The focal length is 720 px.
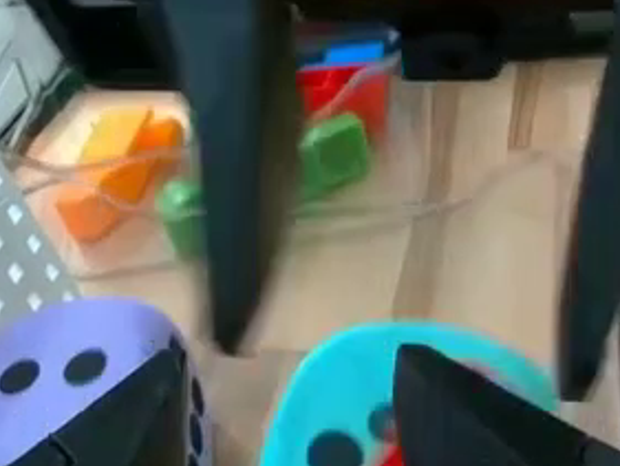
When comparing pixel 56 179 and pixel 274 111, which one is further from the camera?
pixel 56 179

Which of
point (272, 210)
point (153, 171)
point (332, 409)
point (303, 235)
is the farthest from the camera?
point (153, 171)

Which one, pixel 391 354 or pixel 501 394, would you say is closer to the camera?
pixel 501 394

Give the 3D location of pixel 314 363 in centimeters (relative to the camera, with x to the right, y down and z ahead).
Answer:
(0.1, 4.3, 23.6)

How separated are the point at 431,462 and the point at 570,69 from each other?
42.4 centimetres

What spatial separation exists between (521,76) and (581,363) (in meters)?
0.408

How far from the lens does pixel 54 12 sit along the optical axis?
155mm

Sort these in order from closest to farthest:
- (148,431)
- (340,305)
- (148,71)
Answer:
(148,431) < (148,71) < (340,305)

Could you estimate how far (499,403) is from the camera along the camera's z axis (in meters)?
0.086

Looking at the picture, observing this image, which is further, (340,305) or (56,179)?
(56,179)

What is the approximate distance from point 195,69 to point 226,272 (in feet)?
0.118

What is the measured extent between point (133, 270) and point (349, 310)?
13.7 cm

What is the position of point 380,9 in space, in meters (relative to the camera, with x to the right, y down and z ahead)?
(0.014, -0.047, 0.156)

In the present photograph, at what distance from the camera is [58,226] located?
0.462 m

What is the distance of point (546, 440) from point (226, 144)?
64 mm

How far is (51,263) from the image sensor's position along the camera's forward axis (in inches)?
13.76

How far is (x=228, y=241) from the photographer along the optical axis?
0.356ft

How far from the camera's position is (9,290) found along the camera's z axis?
31.8cm

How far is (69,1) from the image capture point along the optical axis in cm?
15.6

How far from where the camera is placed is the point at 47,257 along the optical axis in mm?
346

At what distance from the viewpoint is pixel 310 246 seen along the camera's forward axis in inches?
15.75

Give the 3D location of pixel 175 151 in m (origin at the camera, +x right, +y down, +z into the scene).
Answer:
(-0.090, -0.054, 0.471)

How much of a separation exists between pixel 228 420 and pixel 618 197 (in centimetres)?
25.7
